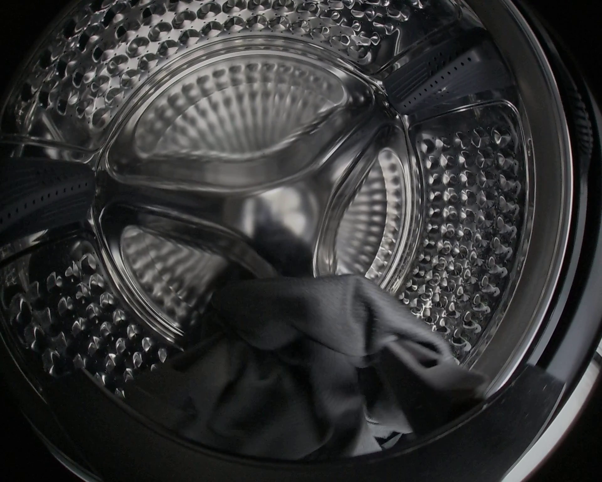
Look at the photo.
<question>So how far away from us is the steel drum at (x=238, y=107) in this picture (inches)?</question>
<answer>about 5.8 inches</answer>
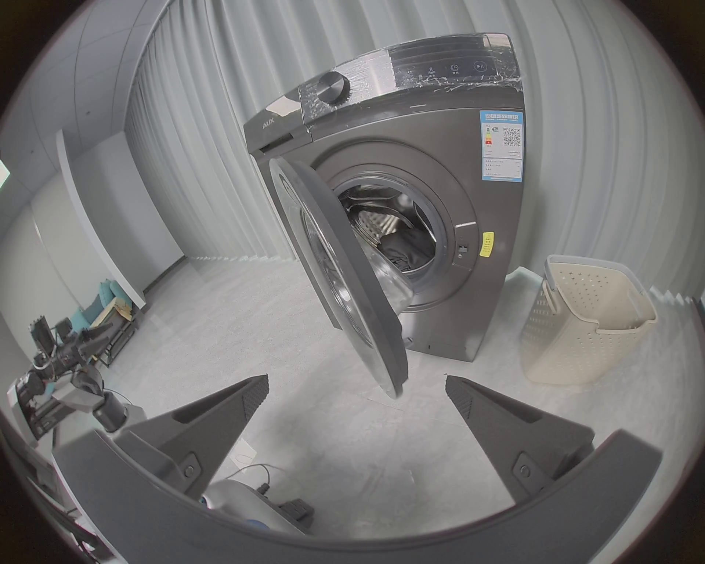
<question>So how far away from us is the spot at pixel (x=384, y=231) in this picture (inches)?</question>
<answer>about 29.0 inches</answer>
